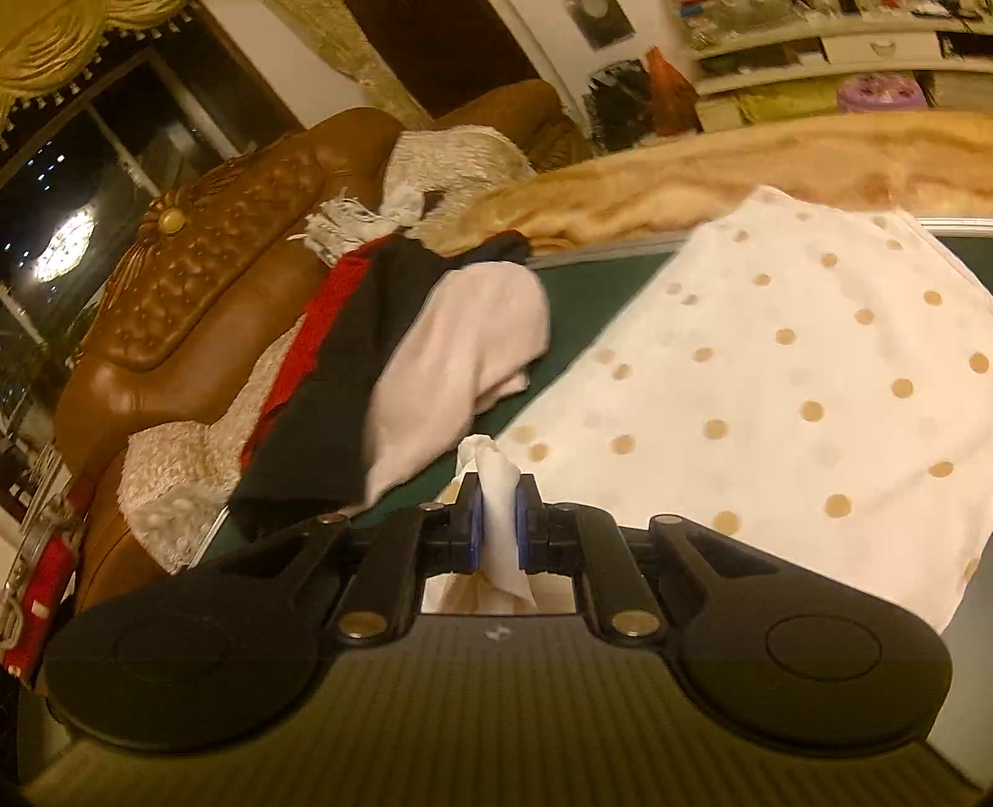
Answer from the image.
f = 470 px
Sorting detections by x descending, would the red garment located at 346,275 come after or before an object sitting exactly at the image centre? After
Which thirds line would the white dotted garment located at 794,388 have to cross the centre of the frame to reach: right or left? Left
